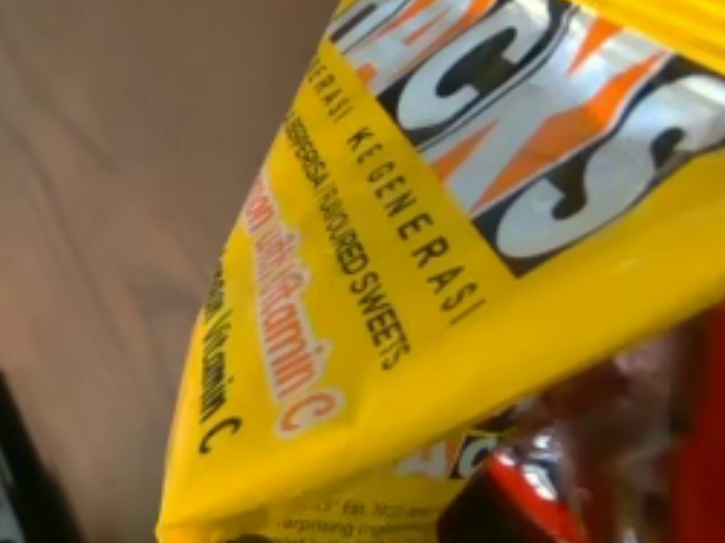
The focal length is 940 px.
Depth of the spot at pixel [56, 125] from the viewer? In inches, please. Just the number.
22
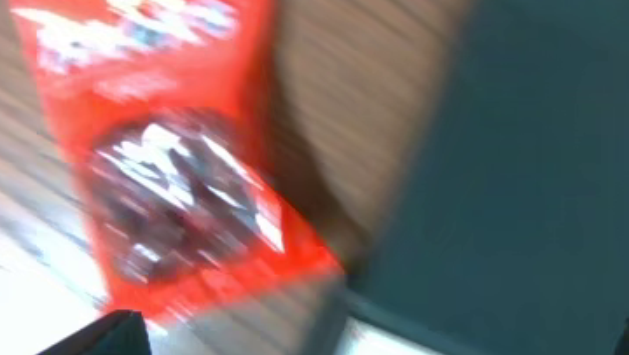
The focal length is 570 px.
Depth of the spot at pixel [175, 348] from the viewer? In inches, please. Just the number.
12
